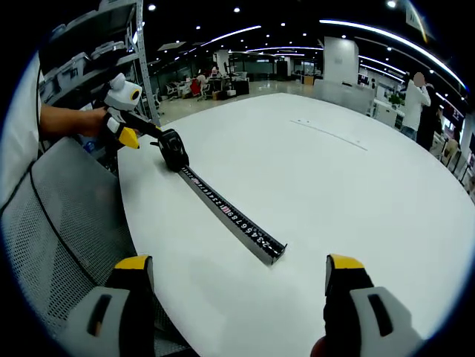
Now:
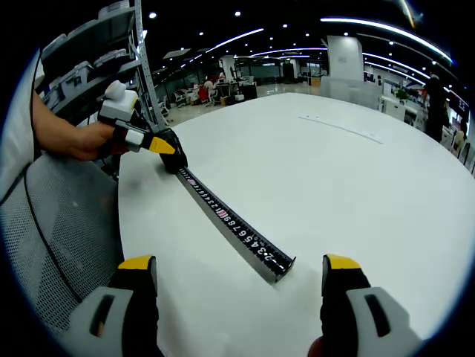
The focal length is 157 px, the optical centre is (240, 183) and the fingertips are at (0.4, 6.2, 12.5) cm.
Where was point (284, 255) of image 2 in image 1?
[278, 242]
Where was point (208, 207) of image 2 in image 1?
[213, 203]
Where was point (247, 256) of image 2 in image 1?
[248, 244]
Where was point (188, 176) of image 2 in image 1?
[191, 175]
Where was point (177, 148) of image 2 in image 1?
[180, 148]
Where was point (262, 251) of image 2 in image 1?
[260, 240]
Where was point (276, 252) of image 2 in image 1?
[271, 240]
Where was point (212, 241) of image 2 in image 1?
[218, 233]
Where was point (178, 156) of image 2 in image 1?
[180, 156]
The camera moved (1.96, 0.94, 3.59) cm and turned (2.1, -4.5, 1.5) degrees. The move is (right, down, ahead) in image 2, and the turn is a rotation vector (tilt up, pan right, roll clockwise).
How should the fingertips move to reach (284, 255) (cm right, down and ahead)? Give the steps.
In image 1: (278, 242)
Lens distortion: too large to triangulate
Depth by eye ≈ 12.9 cm
Right of the camera ≈ 4.1 cm
Down from the camera ≈ 6.5 cm
Offset = (right, down, depth) - fingertips = (4.1, 6.5, 12.9) - (0.4, 6.2, 12.5) = (3.7, 0.3, 0.4) cm
Would the fingertips close on that exact spot? maybe
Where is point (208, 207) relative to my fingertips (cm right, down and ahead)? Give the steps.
In image 1: (213, 203)
Lens distortion: small
With the camera's turn undone = (213, 203) rotated by (-2.1, 4.5, -1.5) degrees = (226, 209)
Shift in x = 226 - 208 = 18 px
Pixels from centre = 226 - 240 = -14 px
Depth = (focal length · move right - pixels from centre · move ahead) / shift = (157 · 1.96 - (-14) · 3.59) / 18 = (307.72 - (-50.26)) / 18 = 357.98 / 18 = 19.9 cm
Right of the camera = (x - centre x) · depth / focal length = (208 - 240) · 19.9 / 157 = -4.1 cm
Down from the camera = (y - centre y) · depth / focal length = (207 - 183) · 19.9 / 157 = 3.0 cm
Offset = (right, down, depth) - fingertips = (-4.1, 3.0, 19.9) - (0.4, 6.2, 12.5) = (-4.5, -3.2, 7.4) cm
Would the fingertips close on that exact spot? no
